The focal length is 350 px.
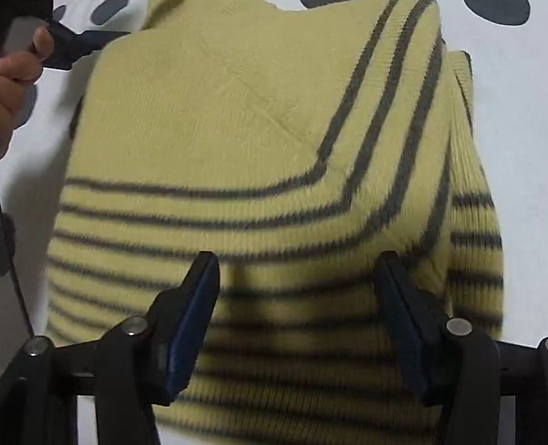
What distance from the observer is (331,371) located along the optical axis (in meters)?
0.156

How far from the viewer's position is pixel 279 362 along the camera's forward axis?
166 mm

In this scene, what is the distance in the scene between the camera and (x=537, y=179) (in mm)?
162

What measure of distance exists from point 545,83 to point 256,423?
10.90 inches

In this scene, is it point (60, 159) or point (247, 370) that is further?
point (60, 159)

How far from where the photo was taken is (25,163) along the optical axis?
296 mm

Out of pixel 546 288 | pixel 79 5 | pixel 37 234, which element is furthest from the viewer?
pixel 79 5

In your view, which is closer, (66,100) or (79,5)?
(66,100)

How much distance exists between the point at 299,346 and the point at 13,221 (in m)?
0.299

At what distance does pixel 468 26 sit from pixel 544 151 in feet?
0.366

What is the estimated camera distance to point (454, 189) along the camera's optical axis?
5.92 inches

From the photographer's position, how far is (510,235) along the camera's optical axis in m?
0.161

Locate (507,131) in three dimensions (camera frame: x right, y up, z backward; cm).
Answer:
(14.4, 5.2, -17.5)

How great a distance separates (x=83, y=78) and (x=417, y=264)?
0.343 meters

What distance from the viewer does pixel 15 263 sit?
25.9 centimetres

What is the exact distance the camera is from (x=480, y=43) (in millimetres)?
193

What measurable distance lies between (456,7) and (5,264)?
1.505 feet

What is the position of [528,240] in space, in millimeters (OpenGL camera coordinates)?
(140, -16, -156)

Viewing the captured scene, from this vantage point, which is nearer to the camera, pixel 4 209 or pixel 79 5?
pixel 4 209

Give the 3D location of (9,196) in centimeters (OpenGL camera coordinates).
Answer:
(-28.1, 1.4, -29.2)

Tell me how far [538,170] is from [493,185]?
3.3 cm

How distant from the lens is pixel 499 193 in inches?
6.63

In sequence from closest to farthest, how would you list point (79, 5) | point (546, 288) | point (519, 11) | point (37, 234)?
point (546, 288) → point (519, 11) → point (37, 234) → point (79, 5)
